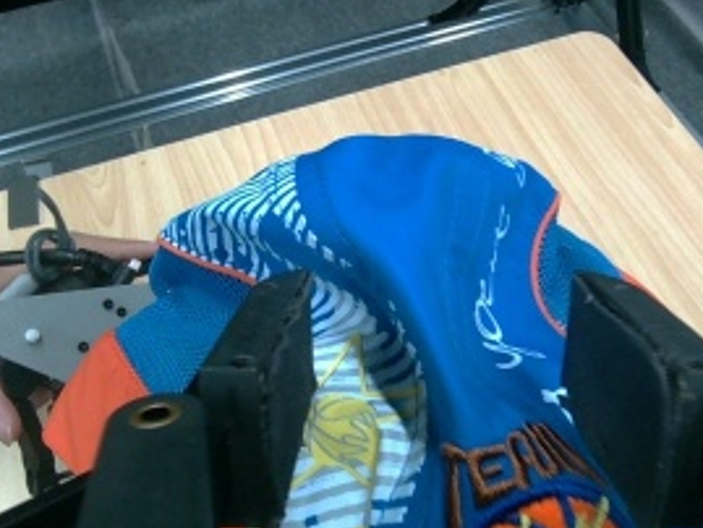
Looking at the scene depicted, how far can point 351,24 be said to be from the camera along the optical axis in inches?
56.88

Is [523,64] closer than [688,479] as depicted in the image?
No

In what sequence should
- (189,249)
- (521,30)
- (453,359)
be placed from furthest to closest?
(521,30) → (189,249) → (453,359)

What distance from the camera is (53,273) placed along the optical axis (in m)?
0.277

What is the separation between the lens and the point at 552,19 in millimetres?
1445

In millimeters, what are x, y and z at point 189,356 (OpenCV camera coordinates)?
(-48, 28, 172)

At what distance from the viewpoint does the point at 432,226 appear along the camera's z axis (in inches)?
4.71

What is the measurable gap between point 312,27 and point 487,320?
1.443 metres

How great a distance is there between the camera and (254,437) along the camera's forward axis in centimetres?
7.1

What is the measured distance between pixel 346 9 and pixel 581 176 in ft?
3.917

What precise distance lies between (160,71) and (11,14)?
0.425 meters

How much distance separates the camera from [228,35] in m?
1.425

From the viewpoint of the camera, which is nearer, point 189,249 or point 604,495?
point 604,495

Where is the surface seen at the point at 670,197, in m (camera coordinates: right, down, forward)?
(0.256, -0.054, 0.439)

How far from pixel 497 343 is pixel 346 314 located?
0.128ft

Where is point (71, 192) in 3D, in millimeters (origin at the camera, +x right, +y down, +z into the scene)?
(-211, -54, 446)

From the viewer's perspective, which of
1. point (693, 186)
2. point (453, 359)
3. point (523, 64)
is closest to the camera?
point (453, 359)

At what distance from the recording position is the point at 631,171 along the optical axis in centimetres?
45.2

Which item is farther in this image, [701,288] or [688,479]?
[701,288]

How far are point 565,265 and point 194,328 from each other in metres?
0.119

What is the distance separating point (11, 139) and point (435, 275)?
4.581ft

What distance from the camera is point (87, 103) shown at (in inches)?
51.99

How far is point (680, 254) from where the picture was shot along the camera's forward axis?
0.413 m
